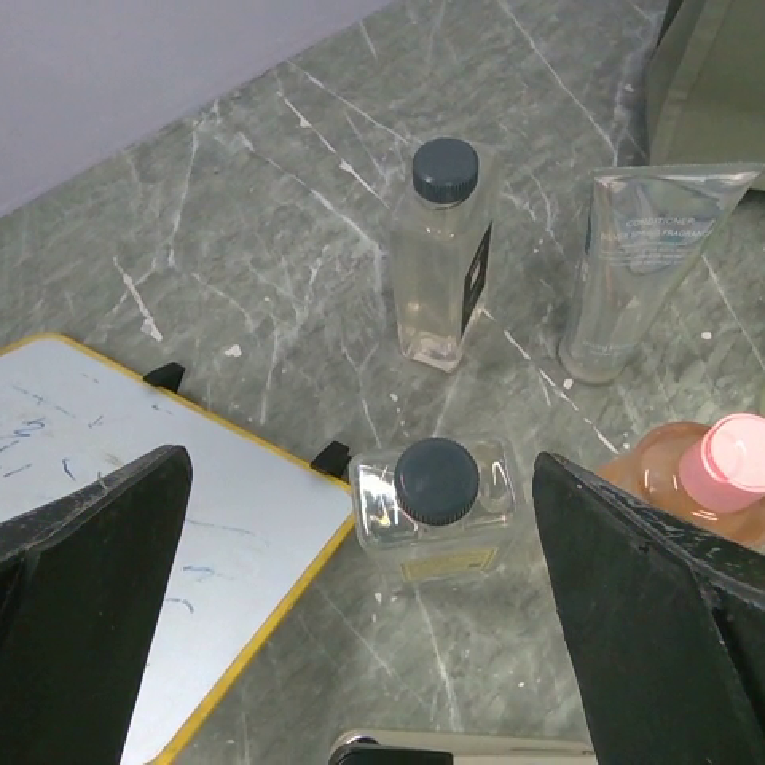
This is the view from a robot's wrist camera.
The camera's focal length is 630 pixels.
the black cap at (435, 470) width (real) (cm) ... 3.4
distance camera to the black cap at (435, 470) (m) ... 0.258
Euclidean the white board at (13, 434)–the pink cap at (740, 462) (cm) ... 40.4
